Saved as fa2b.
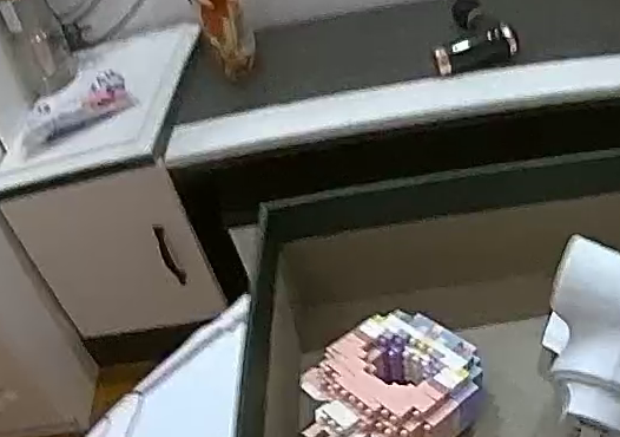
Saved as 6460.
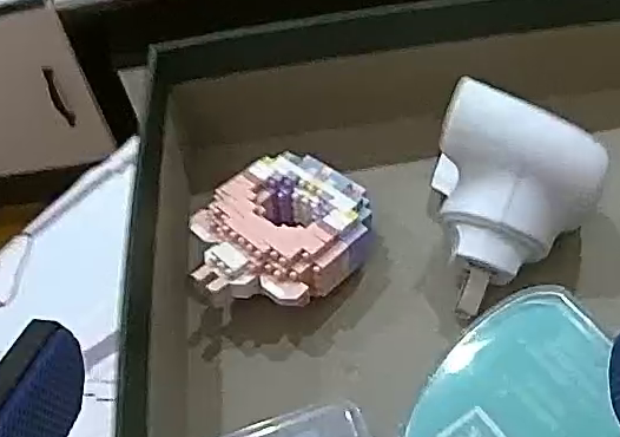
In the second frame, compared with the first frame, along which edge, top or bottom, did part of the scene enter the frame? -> Bottom.
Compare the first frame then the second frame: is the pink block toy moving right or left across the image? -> Left.
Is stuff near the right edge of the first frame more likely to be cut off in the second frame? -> No.
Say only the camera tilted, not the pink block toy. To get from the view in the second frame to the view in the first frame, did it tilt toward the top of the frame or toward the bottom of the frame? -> Toward the top of the frame.
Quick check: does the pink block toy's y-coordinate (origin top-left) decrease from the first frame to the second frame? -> Yes.
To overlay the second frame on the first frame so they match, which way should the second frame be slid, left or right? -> Right.
